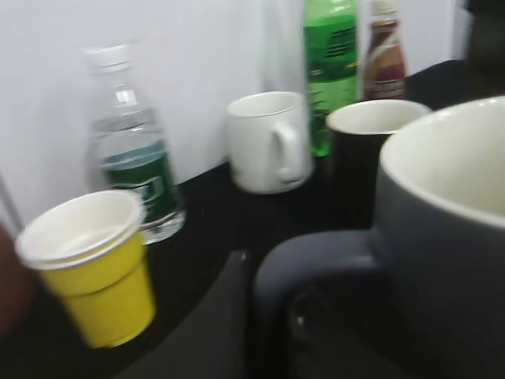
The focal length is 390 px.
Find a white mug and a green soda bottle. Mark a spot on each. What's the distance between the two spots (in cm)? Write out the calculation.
White mug: at (267, 130), depth ≈ 36.8 cm
Green soda bottle: at (330, 31), depth ≈ 38.8 cm
Difference across the image ≈ 11.9 cm
Depth difference = 38.8 - 36.8 = 2.0 cm
Distance = √(difference across the image² + depth difference²) = √(11.9² + 2.0²) = 12.1 cm
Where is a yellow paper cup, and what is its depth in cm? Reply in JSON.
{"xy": [104, 286], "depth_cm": 22.5}
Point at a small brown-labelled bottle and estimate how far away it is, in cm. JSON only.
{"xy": [384, 74], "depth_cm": 47.0}
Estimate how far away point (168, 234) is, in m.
0.348
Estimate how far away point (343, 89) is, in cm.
41.7
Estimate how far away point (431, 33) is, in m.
0.691
